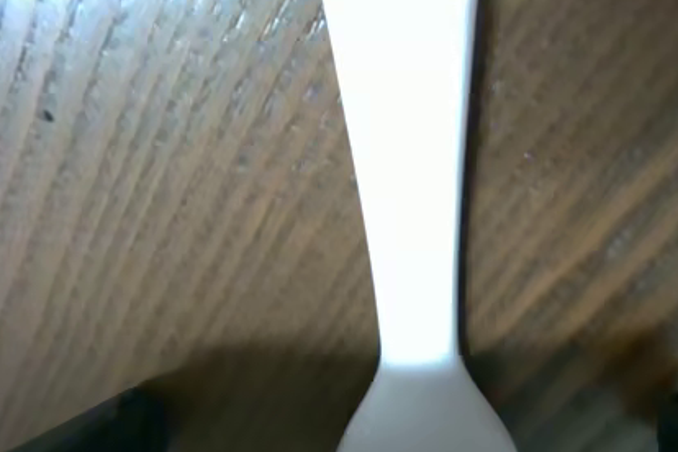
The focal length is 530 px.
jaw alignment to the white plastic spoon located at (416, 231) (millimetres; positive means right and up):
(3, 37)
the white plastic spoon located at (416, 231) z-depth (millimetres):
81
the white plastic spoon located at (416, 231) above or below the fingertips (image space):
above
